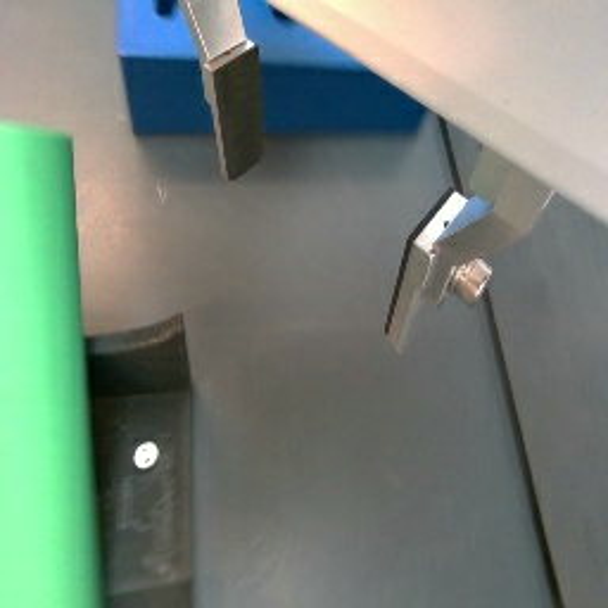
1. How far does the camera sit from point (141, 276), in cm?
22.8
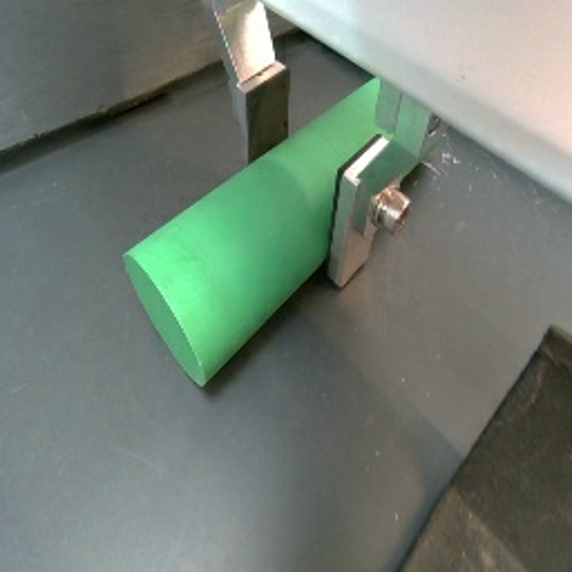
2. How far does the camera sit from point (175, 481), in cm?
10.0
